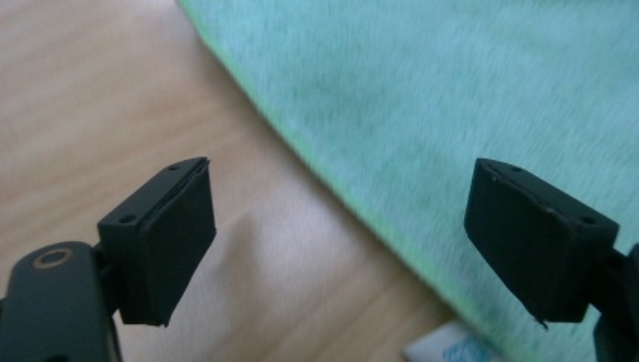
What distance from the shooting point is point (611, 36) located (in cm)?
15.5

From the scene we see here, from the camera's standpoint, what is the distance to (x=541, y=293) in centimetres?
7.3

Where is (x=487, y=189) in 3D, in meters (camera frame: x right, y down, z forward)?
(0.047, 0.002, 0.091)

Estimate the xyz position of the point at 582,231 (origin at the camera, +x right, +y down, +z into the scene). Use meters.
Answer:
(0.052, 0.010, 0.064)

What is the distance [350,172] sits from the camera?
0.12 m

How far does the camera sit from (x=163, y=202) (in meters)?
0.07

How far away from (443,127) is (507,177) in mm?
50

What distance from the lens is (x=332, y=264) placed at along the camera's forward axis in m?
0.12

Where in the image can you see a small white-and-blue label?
(452, 349)

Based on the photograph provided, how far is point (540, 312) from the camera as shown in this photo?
73mm

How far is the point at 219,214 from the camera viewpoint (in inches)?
4.91

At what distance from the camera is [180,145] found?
0.449 feet

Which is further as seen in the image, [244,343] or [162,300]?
[244,343]

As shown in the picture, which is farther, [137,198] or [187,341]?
[187,341]

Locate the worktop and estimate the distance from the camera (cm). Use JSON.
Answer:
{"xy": [91, 98], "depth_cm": 14.7}

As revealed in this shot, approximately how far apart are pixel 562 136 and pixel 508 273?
0.08m

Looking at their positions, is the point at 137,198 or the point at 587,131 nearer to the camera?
the point at 137,198

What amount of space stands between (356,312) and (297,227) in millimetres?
36

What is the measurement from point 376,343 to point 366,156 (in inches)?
2.56
